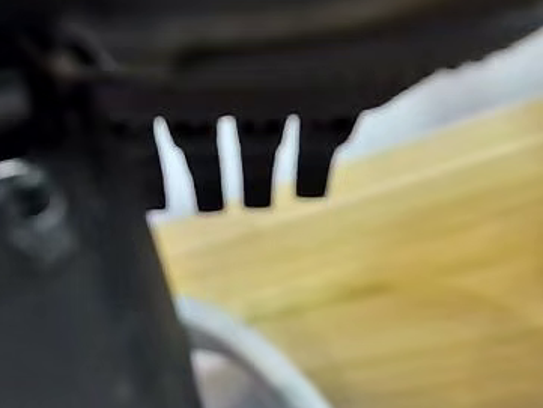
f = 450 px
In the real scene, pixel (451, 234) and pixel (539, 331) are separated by 83 mm, point to point.
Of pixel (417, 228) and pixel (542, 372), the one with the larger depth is pixel (417, 228).
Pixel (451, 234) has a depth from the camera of 214 mm.
